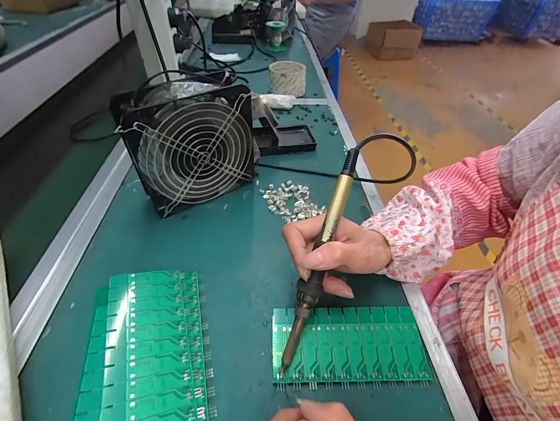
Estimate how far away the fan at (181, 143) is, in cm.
36.0
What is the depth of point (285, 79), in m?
0.615
